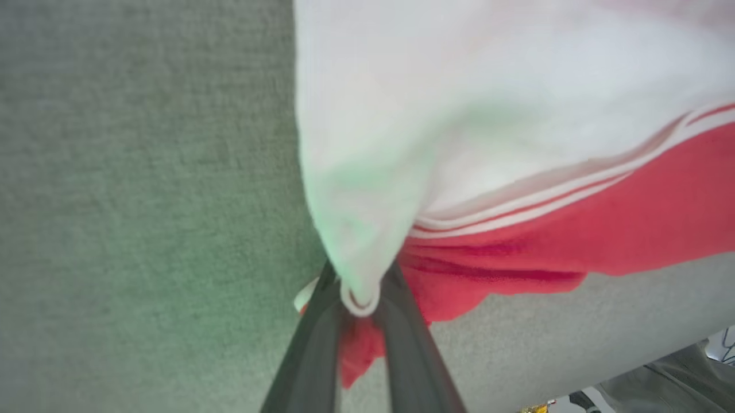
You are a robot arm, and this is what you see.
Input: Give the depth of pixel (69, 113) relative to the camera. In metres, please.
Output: 0.073 metres
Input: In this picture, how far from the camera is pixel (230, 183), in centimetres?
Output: 8.6 centimetres
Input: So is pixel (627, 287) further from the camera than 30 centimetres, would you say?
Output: No
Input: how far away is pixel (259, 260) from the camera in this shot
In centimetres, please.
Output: 9.5 centimetres
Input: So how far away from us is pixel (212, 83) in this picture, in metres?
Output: 0.077 metres
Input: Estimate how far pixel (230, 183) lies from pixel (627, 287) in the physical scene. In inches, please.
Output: 7.5 inches
